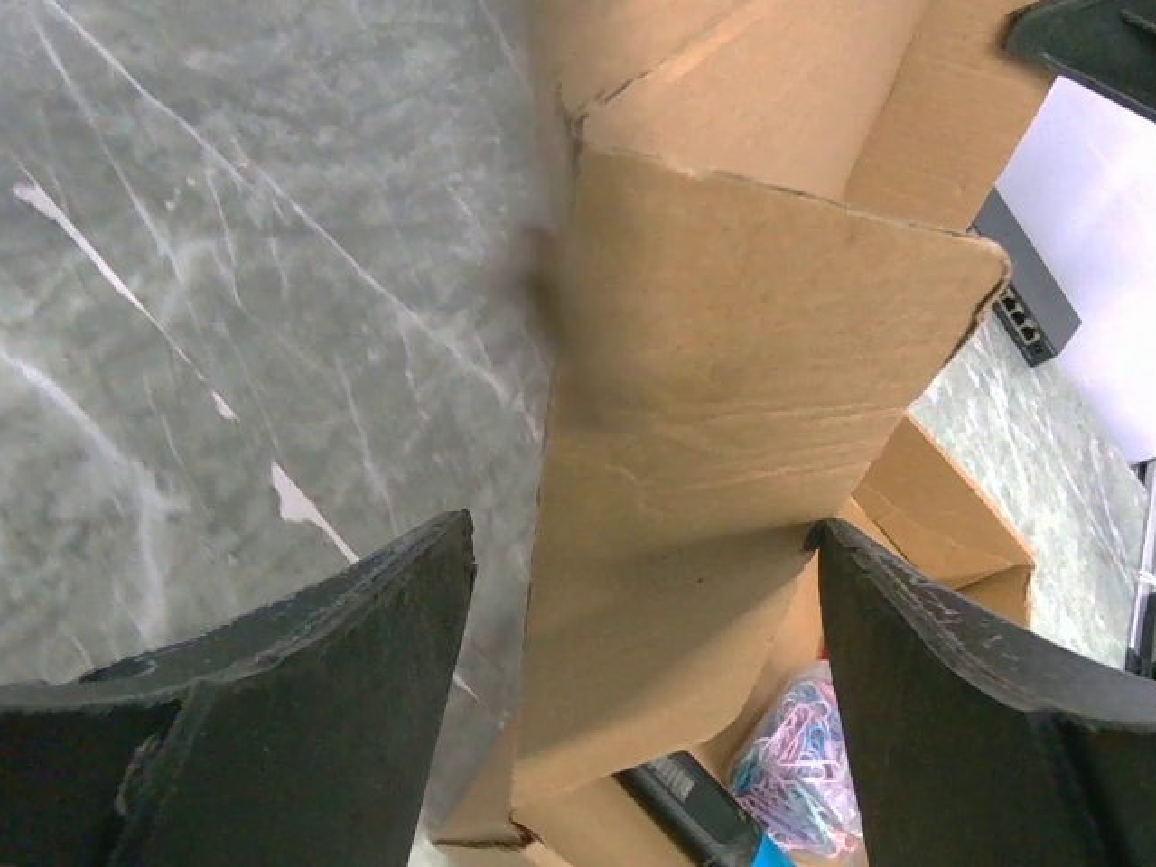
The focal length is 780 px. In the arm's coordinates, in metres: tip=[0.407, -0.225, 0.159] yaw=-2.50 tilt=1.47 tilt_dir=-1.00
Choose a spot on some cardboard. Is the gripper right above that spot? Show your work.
Cardboard: pixel (770, 289)
Where the gripper would land: (643, 529)
Offset right in the image ≈ -0.026 m (measured parallel to the ground, though from here the point appears right of the landing spot)
Offset up in the image ≈ -0.001 m
Image right, in the arm's axes = (cos(yaw), sin(yaw)) = (cos(-2.50), sin(-2.50)) = (-0.801, -0.598)
Image up, in the arm's axes = (-sin(yaw), cos(yaw)) = (0.598, -0.801)
Move = offset right × image right + offset up × image up = -0.026 × (-0.801, -0.598) + (-0.001) × (0.598, -0.801) = (0.020, 0.016) m
Target = tip + move = (0.407, -0.225) + (0.020, 0.016) = (0.427, -0.209) m
Distance to move = √(0.020² + 0.016²) = 0.026 m
Lined up (within 0.02 m)? 0.026 ≥ 0.02, so no
